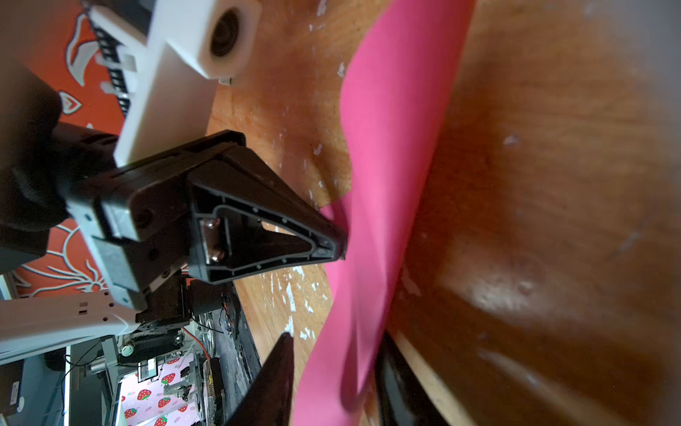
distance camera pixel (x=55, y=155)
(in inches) 5.1
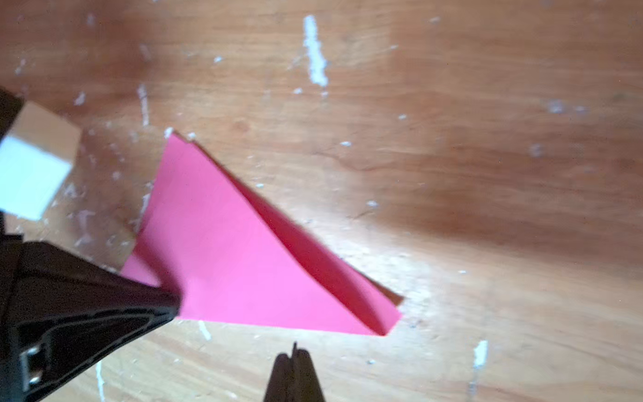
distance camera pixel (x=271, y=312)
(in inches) 6.7
